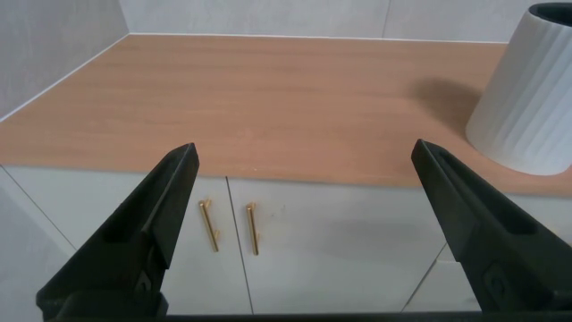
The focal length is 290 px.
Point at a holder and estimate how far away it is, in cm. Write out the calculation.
Pixel: (527, 98)
Endpoints: (518, 23), (518, 171)
Size in the image = 171 - 23 = 148 px
Real size ≈ 19.9 cm
Depth = focal length * real size / size in the image = 290 * 19.9 / 148 = 39.0 cm
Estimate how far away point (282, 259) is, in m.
0.62
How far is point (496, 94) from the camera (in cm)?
40.6
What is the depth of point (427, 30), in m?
0.81
